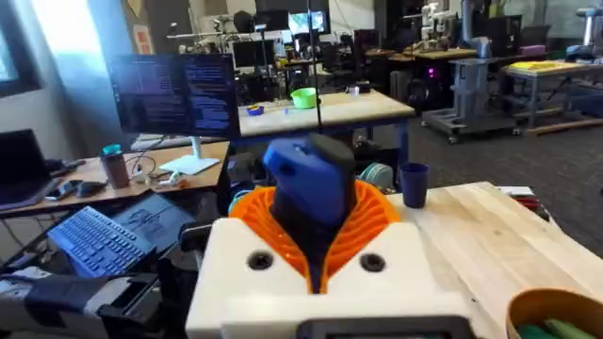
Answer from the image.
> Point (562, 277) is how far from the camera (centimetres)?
I'd estimate 60.7 centimeters.
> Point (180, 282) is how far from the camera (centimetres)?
I'd estimate 30.3 centimeters.
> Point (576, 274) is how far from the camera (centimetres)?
I'd estimate 60.8 centimeters.
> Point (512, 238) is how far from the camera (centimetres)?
I'd estimate 72.0 centimeters.
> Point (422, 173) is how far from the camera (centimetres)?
I'd estimate 85.2 centimeters.
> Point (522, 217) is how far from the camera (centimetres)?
I'd estimate 78.5 centimeters.
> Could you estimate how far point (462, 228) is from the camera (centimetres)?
77.4 centimeters from the camera.
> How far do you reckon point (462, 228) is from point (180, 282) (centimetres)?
Looks like 66.0 centimeters.
